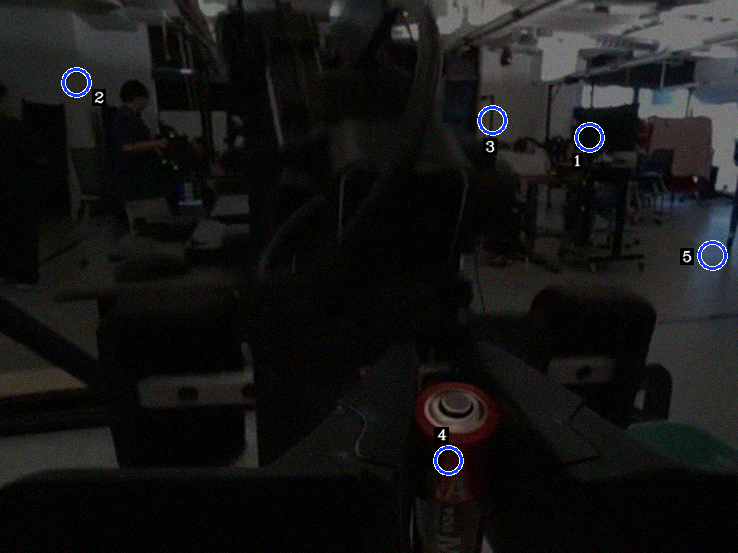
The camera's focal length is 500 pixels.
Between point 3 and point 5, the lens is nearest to point 5.
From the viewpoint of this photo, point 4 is 0.08 metres away.
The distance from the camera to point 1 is 4.19 metres.
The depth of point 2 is 5.38 metres.
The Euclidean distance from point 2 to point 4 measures 6.48 metres.
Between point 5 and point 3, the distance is 2.68 metres.
